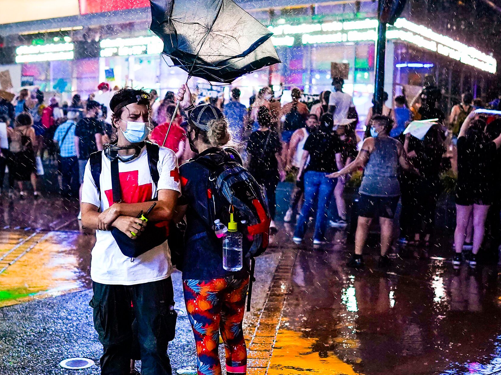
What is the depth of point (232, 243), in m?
4.012
